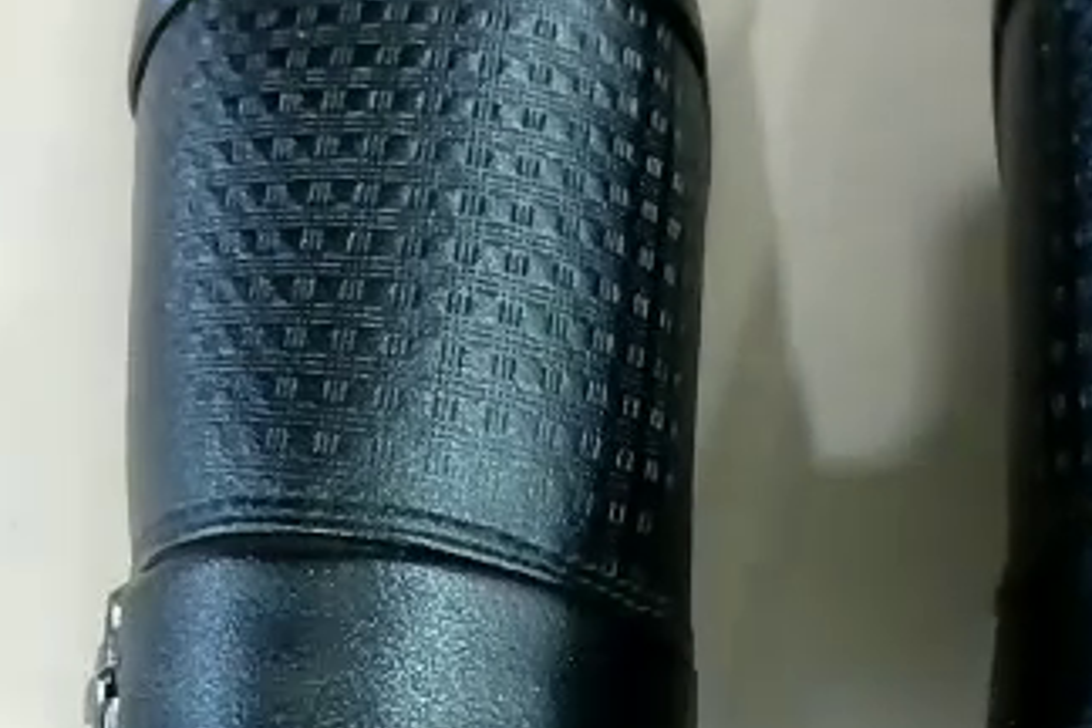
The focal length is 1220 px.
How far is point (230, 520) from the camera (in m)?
0.133
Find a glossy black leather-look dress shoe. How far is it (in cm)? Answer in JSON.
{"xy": [402, 685], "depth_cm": 12.8}
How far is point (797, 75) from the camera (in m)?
0.172
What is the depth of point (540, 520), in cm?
13.6
